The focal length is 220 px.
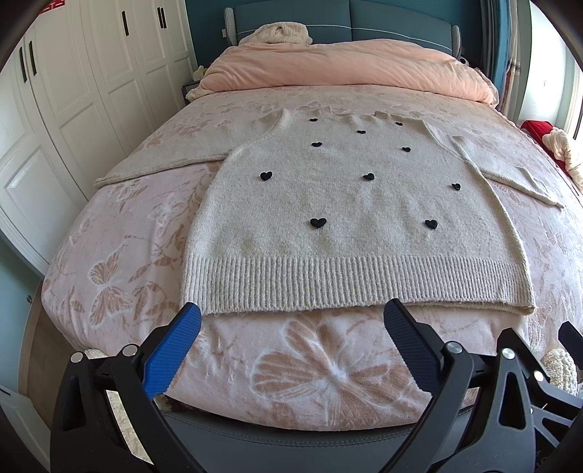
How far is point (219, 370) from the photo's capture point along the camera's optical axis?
18.1cm

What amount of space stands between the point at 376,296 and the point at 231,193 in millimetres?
243

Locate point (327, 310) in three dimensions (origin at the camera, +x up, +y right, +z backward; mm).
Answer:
(-72, 36, -210)

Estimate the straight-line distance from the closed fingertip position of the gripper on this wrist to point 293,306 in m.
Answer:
0.087

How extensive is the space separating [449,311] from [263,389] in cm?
20.7

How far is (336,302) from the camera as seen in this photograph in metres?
0.209

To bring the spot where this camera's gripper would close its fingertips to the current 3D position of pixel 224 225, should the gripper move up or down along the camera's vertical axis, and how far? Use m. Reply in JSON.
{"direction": "up", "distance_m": 0.050}

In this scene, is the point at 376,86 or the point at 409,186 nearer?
the point at 409,186

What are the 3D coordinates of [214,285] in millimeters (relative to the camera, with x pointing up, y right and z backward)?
(-51, -80, -224)

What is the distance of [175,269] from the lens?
0.252 m

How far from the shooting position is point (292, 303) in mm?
213

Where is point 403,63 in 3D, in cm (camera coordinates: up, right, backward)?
(87.0, 56.6, -76.0)

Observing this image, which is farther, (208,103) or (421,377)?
(208,103)

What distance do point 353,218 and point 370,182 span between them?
87mm

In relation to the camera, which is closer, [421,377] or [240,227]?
[421,377]

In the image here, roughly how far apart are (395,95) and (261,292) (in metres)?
0.911

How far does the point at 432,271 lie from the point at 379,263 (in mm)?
66

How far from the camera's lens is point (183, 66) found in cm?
135.6

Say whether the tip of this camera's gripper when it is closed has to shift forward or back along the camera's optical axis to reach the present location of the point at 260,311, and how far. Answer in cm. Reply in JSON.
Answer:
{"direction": "forward", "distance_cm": 8.4}

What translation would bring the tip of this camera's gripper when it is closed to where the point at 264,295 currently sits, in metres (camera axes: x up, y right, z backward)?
(-0.024, -0.026, -0.088)

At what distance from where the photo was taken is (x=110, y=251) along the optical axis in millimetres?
279

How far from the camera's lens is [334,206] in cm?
29.5

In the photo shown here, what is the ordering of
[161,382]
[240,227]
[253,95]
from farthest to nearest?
[253,95] → [240,227] → [161,382]

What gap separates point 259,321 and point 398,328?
147 mm

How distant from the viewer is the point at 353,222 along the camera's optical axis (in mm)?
274

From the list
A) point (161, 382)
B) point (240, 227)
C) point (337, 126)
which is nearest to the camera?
point (161, 382)

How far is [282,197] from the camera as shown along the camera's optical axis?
31.4 cm
